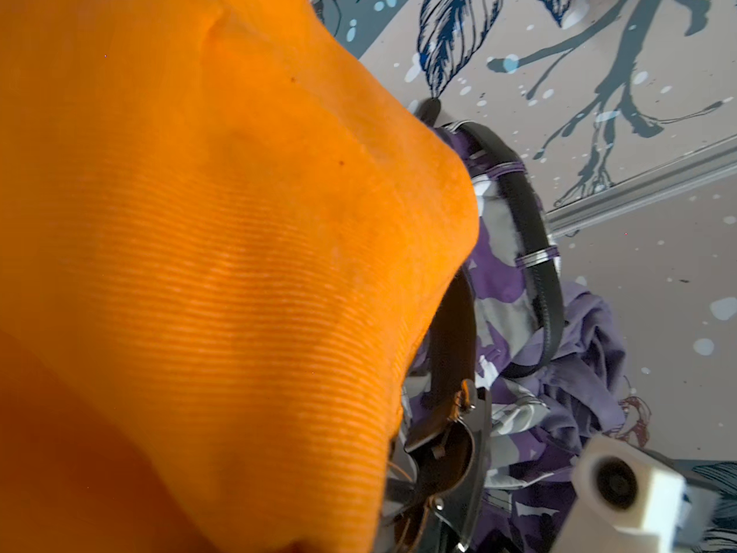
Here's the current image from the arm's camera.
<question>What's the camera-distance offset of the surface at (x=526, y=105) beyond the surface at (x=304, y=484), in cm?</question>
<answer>Around 55.5 cm</answer>
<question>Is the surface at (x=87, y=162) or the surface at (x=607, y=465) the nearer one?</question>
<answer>The surface at (x=87, y=162)</answer>
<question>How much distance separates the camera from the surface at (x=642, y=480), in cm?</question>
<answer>Around 18.7 cm</answer>
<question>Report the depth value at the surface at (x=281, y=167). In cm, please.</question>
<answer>Around 7.6 cm</answer>
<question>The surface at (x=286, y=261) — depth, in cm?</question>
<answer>Around 6.4 cm</answer>
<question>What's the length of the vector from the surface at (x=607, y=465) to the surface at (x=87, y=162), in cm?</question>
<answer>Around 23.6 cm</answer>
